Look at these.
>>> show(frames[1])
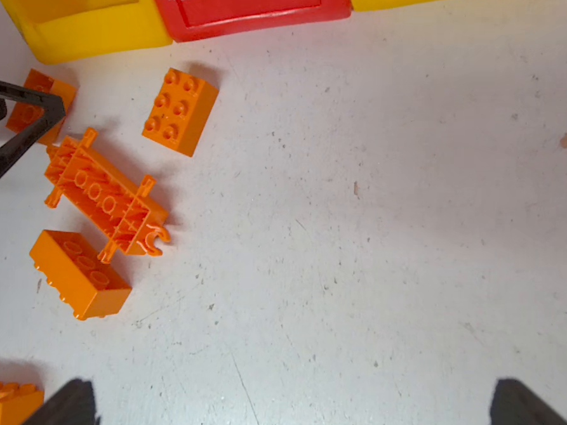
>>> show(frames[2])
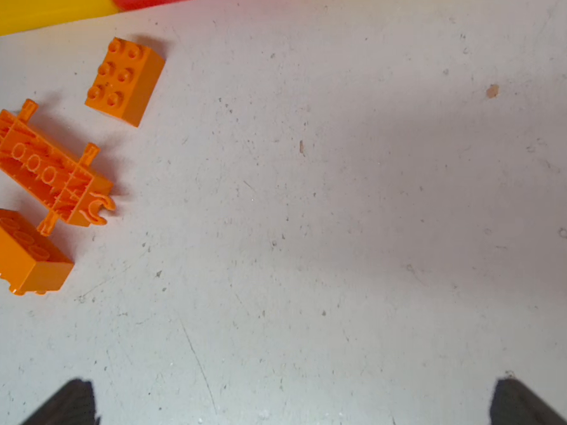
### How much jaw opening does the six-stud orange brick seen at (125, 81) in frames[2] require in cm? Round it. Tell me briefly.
Around 4 cm across.

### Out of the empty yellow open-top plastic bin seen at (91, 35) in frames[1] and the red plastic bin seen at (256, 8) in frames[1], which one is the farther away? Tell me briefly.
Looks like the empty yellow open-top plastic bin.

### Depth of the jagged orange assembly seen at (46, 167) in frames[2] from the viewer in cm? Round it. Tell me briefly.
Approximately 27 cm.

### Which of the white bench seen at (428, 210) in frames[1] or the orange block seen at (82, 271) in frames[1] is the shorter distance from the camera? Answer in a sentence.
The white bench is nearer the lens.

